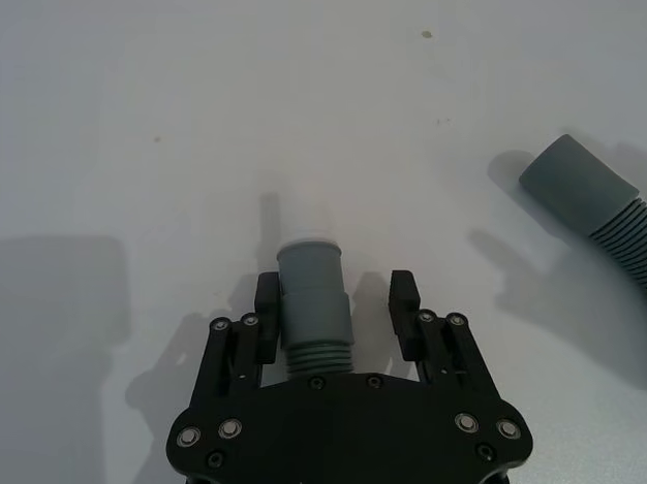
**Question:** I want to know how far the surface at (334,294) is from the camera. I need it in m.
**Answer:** 0.144 m

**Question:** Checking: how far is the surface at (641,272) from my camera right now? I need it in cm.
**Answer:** 15.5 cm

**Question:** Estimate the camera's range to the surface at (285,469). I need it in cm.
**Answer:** 8.5 cm

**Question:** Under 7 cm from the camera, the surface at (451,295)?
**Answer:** no

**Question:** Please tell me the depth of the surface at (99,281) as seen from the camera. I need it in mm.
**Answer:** 136 mm

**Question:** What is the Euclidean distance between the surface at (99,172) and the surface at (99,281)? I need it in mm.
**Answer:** 41 mm

